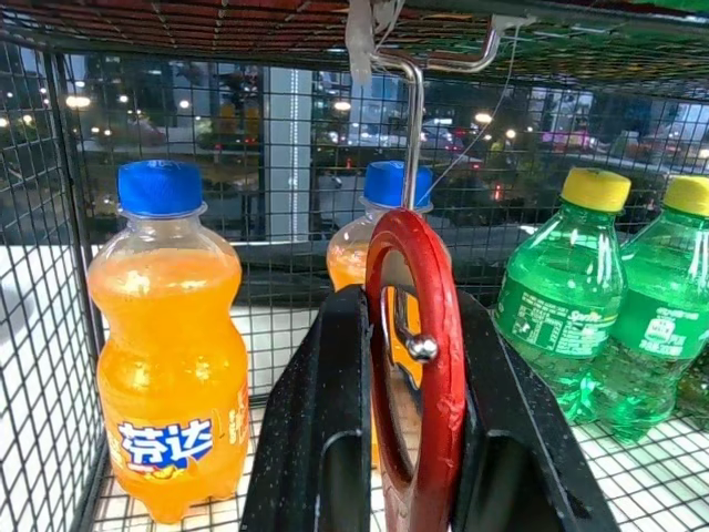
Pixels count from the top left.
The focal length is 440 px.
Query: i need the depth for the point at (629, 492)
Give it in inches. Round it. Answer in a sentence.
Result: That's 10 in.
Query: Looking at this photo, what's the depth of the point at (365, 335)? Give it in inches. Round it. Answer in a sentence.
Result: It's roughly 3 in from the lens.
Query: Order the point at (672, 405) and the point at (111, 420) by distance to the camera: which is closest? Tell me briefly.
Result: Closer: the point at (111, 420)
Query: how far between the point at (672, 405) and the point at (111, 420)
Give it in inches. Round it. Answer in a sentence.
Result: It comes to 13 in.
Query: Find the distance between the point at (36, 36) and the camera. Give it in inches. Round it. Tell me briefly.
Result: 7 in.
Query: For the point at (186, 220) and the point at (653, 379), which is farther from the camera? Answer in a sentence.
Result: The point at (653, 379) is further.
